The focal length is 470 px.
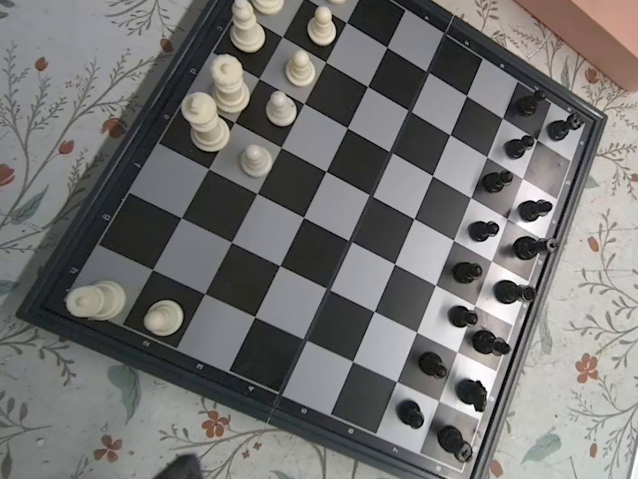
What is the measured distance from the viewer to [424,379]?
267 millimetres

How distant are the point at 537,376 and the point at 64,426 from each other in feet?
0.865

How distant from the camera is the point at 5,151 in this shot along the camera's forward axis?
0.945 feet

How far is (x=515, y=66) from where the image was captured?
0.930ft

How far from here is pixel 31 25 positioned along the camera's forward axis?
29.3 cm

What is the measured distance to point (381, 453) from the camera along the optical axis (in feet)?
0.861

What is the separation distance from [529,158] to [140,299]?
23.2 centimetres

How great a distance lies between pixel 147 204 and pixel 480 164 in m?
0.186

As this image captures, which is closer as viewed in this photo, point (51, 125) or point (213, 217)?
point (213, 217)

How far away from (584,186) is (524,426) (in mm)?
151

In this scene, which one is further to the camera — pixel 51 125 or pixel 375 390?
pixel 51 125

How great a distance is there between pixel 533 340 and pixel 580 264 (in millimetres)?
61

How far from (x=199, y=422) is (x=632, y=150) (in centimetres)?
32.9

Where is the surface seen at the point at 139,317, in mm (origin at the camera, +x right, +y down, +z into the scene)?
(-84, 35, 264)

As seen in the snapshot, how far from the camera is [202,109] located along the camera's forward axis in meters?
0.228

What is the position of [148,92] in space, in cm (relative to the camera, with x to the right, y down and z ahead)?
(-9.2, -7.8, 29.4)

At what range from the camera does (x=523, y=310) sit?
27.2 centimetres

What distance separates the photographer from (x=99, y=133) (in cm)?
29.2

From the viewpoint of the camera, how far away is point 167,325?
0.256 metres

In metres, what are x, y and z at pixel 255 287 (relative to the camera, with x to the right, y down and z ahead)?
(-0.030, 0.023, 0.267)

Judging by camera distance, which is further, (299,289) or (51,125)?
(51,125)
